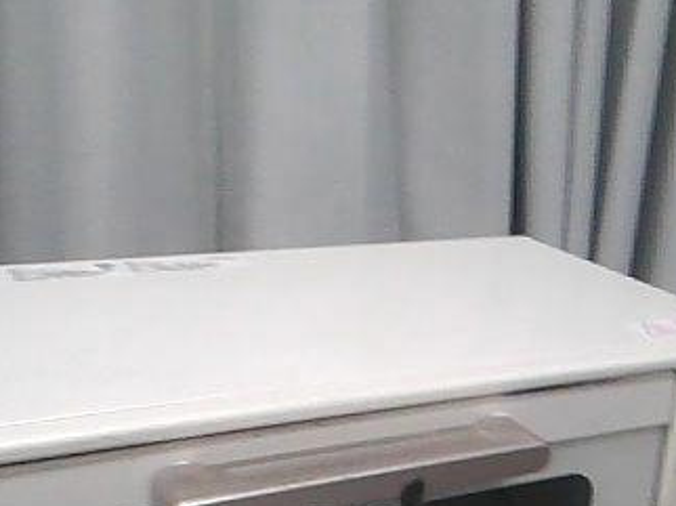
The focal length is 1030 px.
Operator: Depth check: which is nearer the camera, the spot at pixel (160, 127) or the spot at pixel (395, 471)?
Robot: The spot at pixel (395, 471).
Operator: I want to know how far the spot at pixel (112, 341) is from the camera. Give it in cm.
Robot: 38.6 centimeters.
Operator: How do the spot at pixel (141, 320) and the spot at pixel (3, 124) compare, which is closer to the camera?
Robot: The spot at pixel (141, 320).
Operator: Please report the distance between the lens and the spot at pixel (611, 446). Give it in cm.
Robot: 39.8 centimeters.
